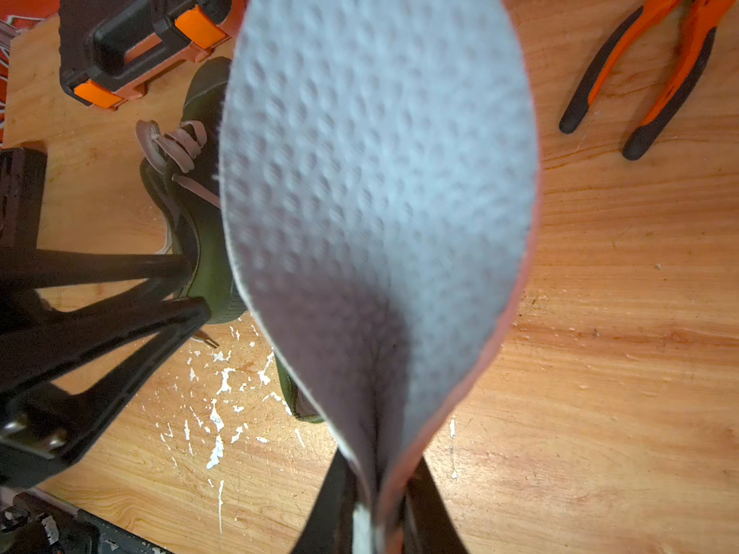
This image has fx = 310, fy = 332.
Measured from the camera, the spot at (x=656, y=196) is 20.6 cm away.
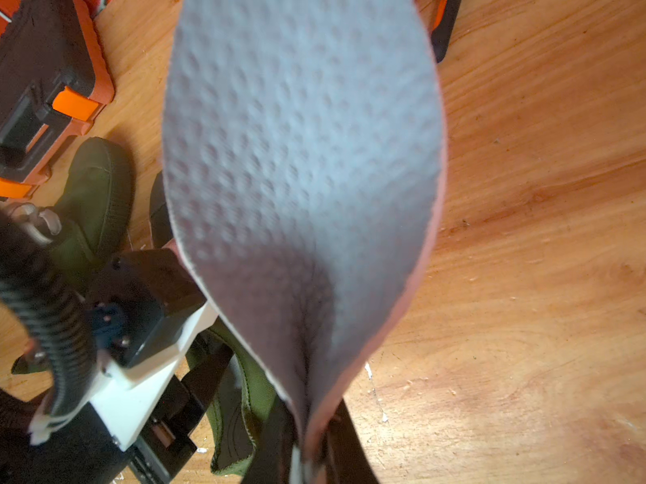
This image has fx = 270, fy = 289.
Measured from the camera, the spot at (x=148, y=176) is 32.6 cm away.
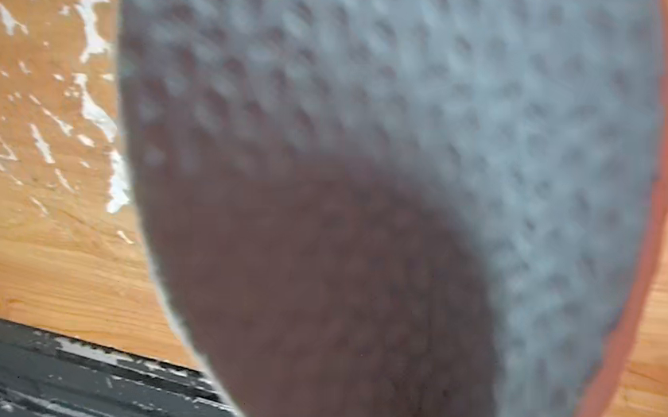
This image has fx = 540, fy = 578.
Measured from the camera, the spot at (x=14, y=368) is 43.9 cm away.
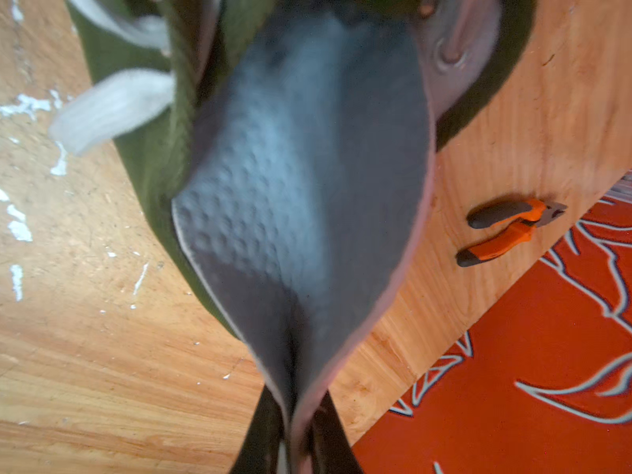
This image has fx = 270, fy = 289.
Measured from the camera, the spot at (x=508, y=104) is 23.6 cm away.
